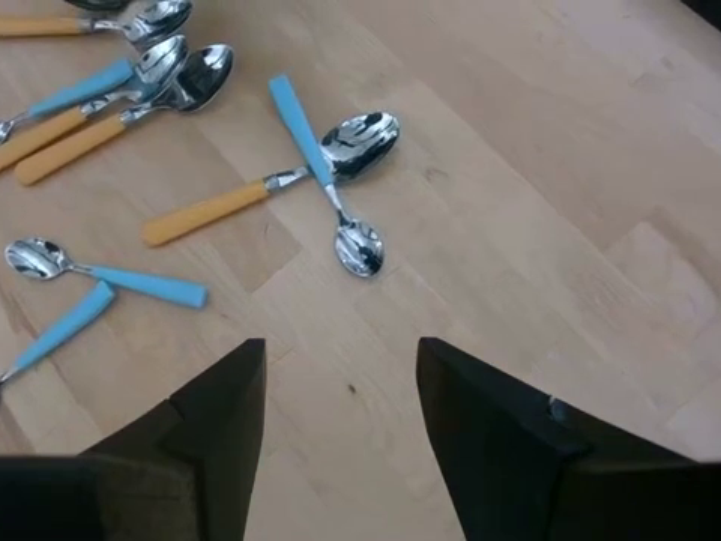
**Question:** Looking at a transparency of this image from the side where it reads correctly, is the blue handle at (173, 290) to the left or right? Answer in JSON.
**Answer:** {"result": "left"}

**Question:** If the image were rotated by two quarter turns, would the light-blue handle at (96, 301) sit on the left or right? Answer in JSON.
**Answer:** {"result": "right"}

